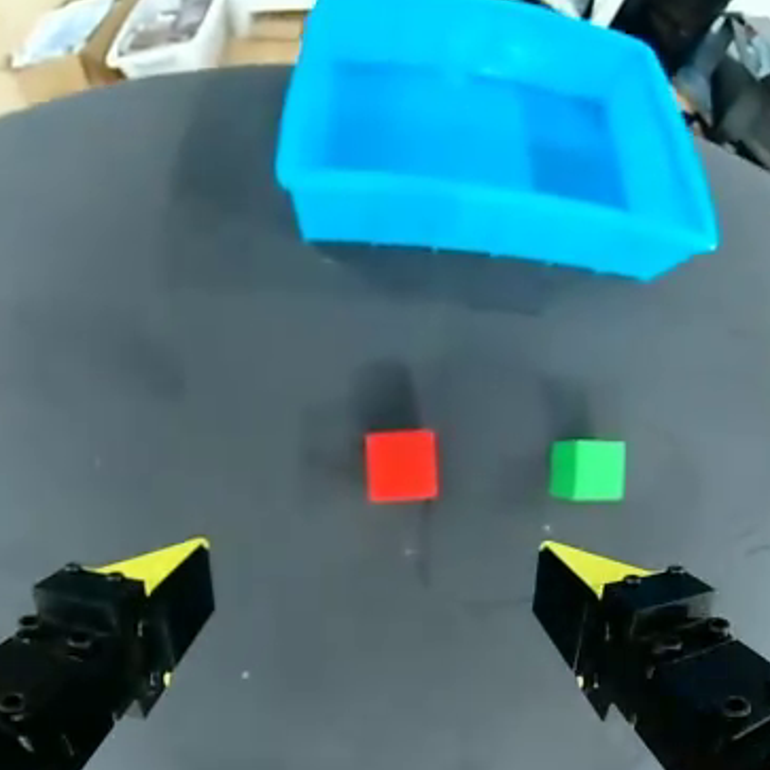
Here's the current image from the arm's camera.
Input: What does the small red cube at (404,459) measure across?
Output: Approximately 3.0 cm
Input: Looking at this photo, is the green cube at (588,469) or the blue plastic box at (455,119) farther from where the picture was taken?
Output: The blue plastic box
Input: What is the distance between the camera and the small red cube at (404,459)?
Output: Approximately 19.8 cm
